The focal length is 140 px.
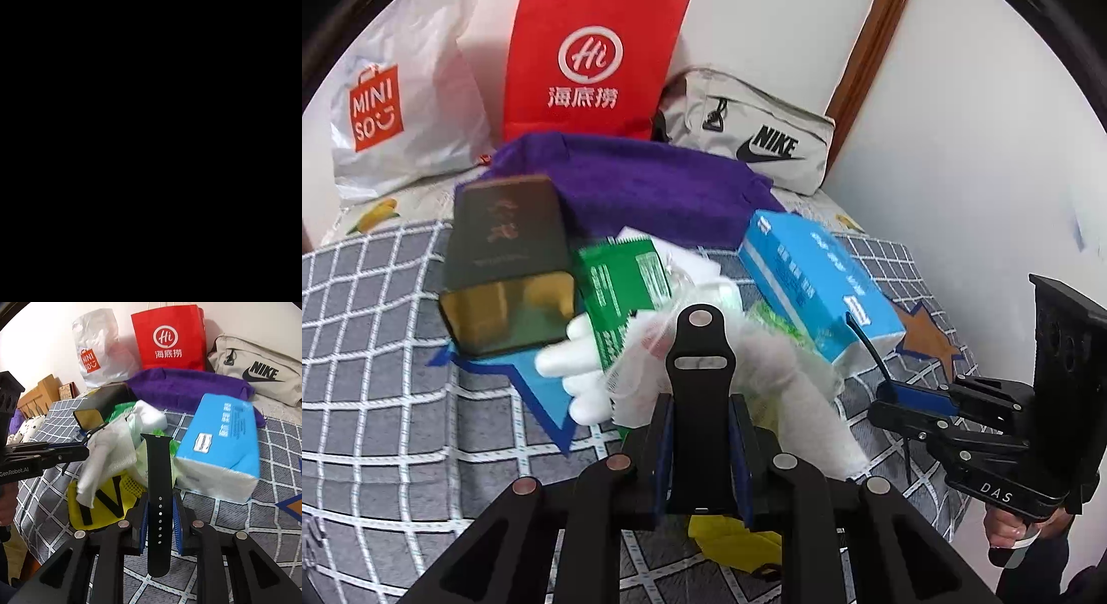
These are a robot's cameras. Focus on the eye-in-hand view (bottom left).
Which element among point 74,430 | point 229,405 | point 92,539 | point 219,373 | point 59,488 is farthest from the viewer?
point 219,373

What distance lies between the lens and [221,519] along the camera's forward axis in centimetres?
12.9

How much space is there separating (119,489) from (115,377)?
0.466 m

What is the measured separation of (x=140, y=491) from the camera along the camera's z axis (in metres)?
0.156

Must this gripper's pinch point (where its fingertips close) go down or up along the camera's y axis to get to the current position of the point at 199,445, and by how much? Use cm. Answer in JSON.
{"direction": "up", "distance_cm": 5.0}

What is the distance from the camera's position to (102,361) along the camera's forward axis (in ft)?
1.362

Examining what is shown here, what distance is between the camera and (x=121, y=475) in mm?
160

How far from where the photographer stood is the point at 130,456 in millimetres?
149

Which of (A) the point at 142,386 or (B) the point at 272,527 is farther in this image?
(A) the point at 142,386

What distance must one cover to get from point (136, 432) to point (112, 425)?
0.036 m

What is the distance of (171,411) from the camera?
289 mm

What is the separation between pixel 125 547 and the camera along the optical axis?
0.207ft

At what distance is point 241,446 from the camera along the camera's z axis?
0.123 metres

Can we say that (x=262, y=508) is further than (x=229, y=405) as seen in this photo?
No

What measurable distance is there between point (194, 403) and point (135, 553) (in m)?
0.260

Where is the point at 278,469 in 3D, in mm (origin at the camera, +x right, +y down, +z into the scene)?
(193, 22, 152)

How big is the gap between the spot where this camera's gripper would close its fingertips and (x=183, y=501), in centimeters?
3.8

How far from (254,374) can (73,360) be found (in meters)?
0.913

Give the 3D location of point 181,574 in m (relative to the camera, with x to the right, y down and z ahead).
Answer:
(0.027, 0.115, 0.097)

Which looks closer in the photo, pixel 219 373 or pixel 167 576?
pixel 167 576

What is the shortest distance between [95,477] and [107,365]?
46.3cm

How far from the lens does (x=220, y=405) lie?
17.9 cm

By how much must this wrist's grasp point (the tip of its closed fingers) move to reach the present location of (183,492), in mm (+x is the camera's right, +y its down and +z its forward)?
(29, 4, 36)

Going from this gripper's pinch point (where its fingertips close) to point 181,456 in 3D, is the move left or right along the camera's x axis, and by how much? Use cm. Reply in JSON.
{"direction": "right", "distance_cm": 1.9}

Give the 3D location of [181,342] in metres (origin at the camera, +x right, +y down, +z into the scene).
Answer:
(0.090, -0.355, 0.348)

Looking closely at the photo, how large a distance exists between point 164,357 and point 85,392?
36.3cm

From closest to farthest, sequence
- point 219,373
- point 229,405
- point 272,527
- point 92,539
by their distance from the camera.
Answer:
1. point 92,539
2. point 272,527
3. point 229,405
4. point 219,373
